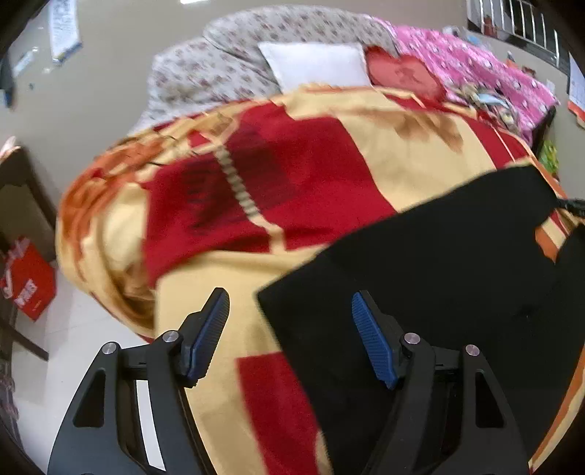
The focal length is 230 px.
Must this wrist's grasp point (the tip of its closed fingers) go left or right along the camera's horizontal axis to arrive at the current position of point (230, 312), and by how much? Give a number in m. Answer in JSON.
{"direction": "left", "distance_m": 0.040}

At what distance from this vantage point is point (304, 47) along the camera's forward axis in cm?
58.1

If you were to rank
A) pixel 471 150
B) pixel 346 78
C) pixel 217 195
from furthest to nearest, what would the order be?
1. pixel 346 78
2. pixel 471 150
3. pixel 217 195

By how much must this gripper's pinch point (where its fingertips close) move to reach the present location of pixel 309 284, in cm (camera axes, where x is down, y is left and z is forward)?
(-0.5, -1.3, 1.4)

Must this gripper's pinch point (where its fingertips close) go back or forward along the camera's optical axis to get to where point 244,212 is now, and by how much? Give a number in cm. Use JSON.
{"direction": "forward", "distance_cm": 7.3}

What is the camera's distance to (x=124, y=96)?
2.255 feet

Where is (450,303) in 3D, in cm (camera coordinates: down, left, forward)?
(4.7, -11.6, 12.8)

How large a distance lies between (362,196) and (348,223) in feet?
0.129

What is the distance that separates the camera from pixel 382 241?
16.4 cm

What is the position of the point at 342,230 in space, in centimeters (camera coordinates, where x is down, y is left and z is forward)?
(-0.7, -4.4, 18.6)

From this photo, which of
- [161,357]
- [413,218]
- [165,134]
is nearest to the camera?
[161,357]

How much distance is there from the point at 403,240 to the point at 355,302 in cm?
8.5

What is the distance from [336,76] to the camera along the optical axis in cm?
59.5

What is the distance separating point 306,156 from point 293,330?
0.528 ft

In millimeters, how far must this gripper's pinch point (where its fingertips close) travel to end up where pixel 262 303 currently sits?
21

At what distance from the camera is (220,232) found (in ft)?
0.594

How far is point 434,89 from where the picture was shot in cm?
65.6

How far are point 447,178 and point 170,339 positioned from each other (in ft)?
0.972

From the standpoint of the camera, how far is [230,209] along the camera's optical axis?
0.204m

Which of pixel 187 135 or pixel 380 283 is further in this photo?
pixel 187 135

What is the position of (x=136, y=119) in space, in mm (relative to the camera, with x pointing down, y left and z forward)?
(-588, 755, 801)

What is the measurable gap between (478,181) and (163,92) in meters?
0.874

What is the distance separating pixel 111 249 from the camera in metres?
0.219

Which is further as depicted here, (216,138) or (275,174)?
(216,138)

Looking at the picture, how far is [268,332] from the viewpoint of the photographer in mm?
133

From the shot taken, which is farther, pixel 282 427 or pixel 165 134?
pixel 165 134

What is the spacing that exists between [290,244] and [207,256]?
67mm
